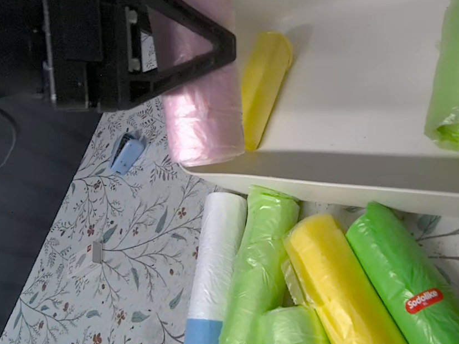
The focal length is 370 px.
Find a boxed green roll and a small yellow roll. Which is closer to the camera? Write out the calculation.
Boxed green roll: at (443, 332), depth ≈ 23.5 cm
Small yellow roll: at (273, 51), depth ≈ 42.8 cm
Comparison: 23.5 < 42.8
Closer to the camera: boxed green roll
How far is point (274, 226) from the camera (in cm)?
34.0
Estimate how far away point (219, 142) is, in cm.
22.8
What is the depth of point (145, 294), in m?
0.452
